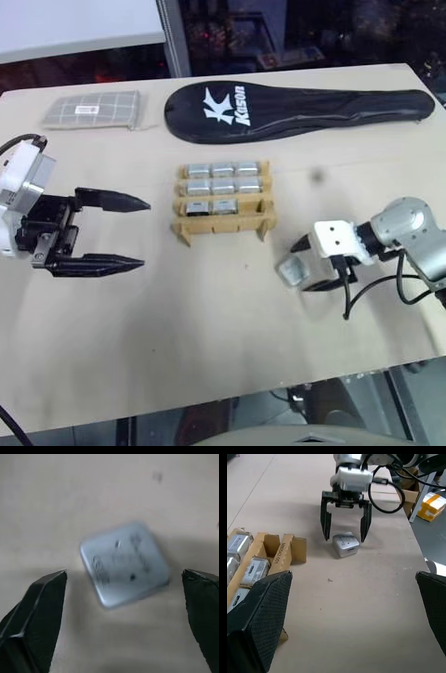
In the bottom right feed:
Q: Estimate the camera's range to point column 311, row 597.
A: 26.4 centimeters
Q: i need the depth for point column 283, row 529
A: 35.7 centimeters
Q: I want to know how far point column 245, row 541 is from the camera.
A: 26.7 centimeters
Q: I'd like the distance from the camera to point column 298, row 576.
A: 28.7 centimeters
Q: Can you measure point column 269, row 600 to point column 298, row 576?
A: 21.7 centimeters
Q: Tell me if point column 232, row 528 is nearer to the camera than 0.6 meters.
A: Yes
